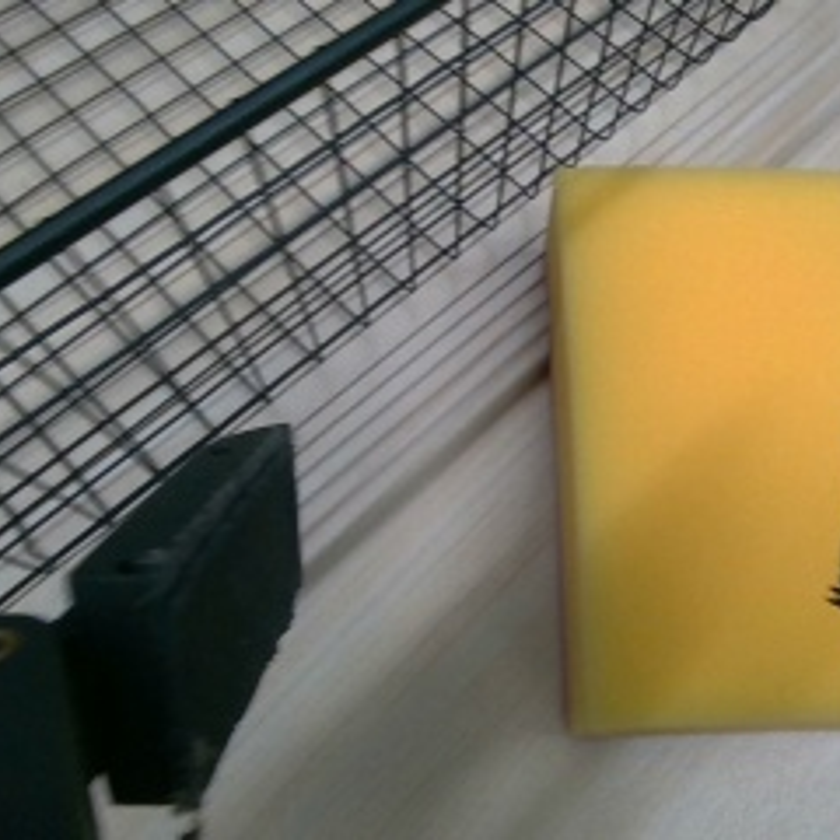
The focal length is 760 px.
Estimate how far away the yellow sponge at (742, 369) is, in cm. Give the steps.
Actual size ~ 10.7 cm
Endpoints: (737, 172), (752, 725)
Apparent size = sqrt((752 - 737)**2 + (725 - 172)**2) = 553 px
Depth = focal length * actual size / apparent size = 760 * 10.7 / 553 = 14.7 cm
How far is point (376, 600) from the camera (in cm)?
15.2
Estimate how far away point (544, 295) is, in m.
0.18
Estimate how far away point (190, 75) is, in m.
0.19
